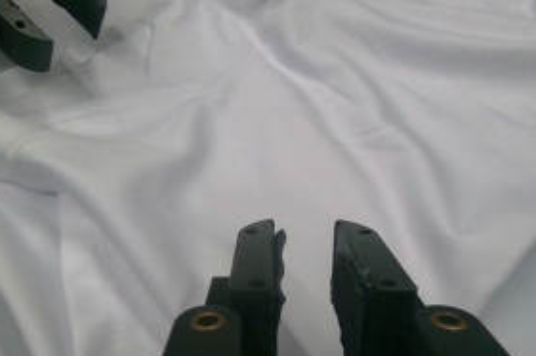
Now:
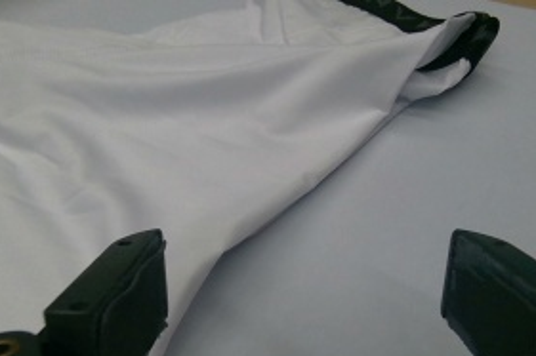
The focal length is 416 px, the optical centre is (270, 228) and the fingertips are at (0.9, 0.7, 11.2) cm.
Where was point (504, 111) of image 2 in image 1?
out of view
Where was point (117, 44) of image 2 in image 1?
out of view
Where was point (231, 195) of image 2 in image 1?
[524, 172]
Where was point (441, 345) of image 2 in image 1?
out of view
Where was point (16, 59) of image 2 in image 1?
out of view
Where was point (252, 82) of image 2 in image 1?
out of view
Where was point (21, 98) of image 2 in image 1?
[312, 27]
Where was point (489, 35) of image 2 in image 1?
out of view
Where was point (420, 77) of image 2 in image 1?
out of view
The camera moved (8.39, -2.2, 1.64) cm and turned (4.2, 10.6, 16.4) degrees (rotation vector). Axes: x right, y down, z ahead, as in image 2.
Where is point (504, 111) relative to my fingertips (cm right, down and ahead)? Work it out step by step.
Same point in image 1: out of view, so can't triangulate
Depth ≈ 22.9 cm
Right of the camera = (x - centre x) · depth / focal length = (504 - 270) · 22.9 / 416 = 12.9 cm
Down from the camera = (y - centre y) · depth / focal length = (111 - 228) · 22.9 / 416 = -6.4 cm
From the fingertips = (right, down, depth) - fingertips = (12.9, -6.4, 22.9) - (0.9, 0.7, 11.2) = (12.0, -7.1, 11.7) cm
Would closing now pinch that exact spot? no
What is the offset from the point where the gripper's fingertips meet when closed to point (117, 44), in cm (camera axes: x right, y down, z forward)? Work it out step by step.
Same point in image 1: out of view, so can't triangulate
Depth ≈ 24.7 cm
Right of the camera = (x - centre x) · depth / focal length = (117 - 270) · 24.7 / 416 = -9.1 cm
Down from the camera = (y - centre y) · depth / focal length = (44 - 228) · 24.7 / 416 = -10.9 cm
From the fingertips = (right, down, depth) - fingertips = (-9.1, -10.9, 24.7) - (0.9, 0.7, 11.2) = (-10.0, -11.6, 13.5) cm
Would closing now pinch that exact spot? no
